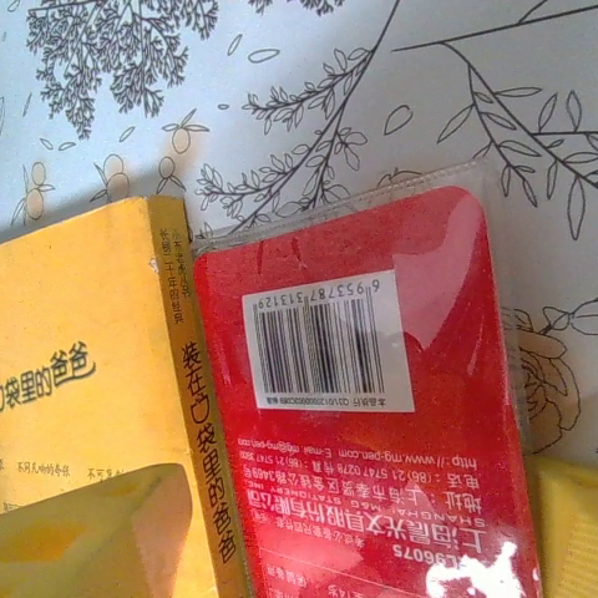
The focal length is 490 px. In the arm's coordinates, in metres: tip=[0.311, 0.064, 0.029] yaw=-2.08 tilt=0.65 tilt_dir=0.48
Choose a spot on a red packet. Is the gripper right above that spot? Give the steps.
Red packet: pixel (355, 375)
Spot straight below the gripper: (359, 478)
Gap right in the image ≈ -0.001 m
Gap up in the image ≈ 0.020 m
Image right, in the arm's axes = (cos(yaw), sin(yaw)) = (cos(-2.08), sin(-2.08)) = (-0.487, -0.873)
Image up, in the arm's axes = (-sin(yaw), cos(yaw)) = (0.873, -0.487)
Move = gap right * image right + gap up * image up = -0.001 * (-0.487, -0.873) + 0.020 * (0.873, -0.487) = (0.018, -0.009) m
New position = tip + move = (0.311, 0.064) + (0.018, -0.009) = (0.329, 0.055) m
Length of the move = sqrt(0.018^2 + (-0.009)^2) = 0.02012 m
Lined up (within 0.02 m)? 0.02012 >= 0.02, so no
